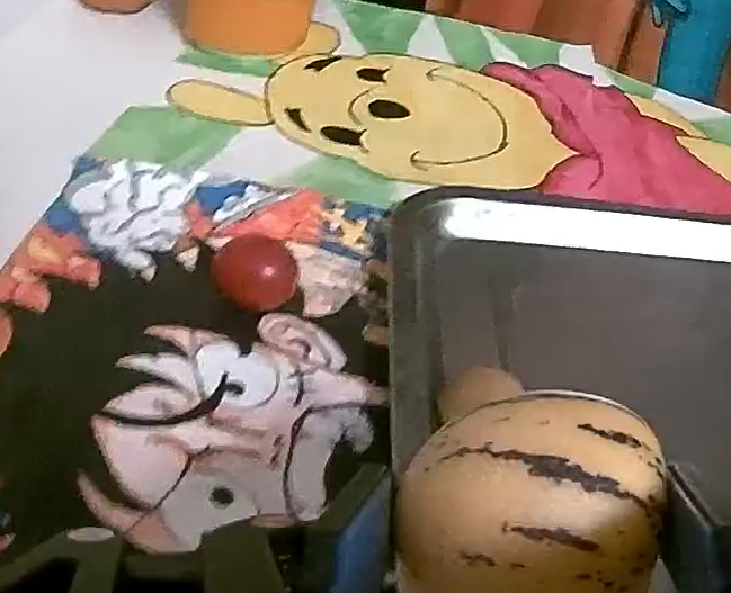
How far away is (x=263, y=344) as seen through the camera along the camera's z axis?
30.1 centimetres

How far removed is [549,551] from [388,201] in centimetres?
27.4

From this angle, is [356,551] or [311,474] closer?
[356,551]

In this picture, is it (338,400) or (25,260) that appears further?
(25,260)

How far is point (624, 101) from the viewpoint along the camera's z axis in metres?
0.53

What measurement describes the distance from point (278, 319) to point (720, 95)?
2.106 feet

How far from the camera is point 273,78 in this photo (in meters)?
0.48

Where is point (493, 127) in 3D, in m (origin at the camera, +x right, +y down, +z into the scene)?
(0.072, -0.096, 0.465)

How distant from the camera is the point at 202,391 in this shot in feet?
0.90

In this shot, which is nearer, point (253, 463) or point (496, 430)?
point (496, 430)

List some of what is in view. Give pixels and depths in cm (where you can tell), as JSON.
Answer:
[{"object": "metal tray", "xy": [632, 279], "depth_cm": 35.5}, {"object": "small tan fruit", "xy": [477, 388]}, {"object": "red cherry-like fruit", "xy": [255, 273], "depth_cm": 30.2}]

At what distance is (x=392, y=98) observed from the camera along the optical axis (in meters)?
0.48

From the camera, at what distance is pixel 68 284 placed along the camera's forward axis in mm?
303

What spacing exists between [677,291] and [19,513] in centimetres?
27.8

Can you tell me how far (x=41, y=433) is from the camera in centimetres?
24.8

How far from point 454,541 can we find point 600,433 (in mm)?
30

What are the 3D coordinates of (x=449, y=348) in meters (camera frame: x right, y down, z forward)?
(0.031, 0.019, 0.308)

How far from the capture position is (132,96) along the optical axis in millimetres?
432
